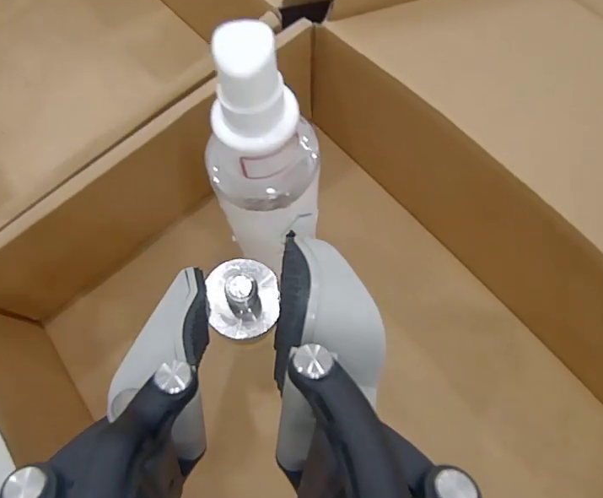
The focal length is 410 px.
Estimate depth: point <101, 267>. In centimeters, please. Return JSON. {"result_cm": 21.4}
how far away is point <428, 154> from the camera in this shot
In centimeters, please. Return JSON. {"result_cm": 19.3}
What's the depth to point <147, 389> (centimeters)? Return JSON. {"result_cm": 8.0}
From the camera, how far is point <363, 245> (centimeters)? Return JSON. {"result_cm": 22.6}
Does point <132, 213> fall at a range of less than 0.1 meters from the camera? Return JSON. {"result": false}
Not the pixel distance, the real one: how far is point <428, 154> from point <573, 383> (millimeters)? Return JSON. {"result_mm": 129}
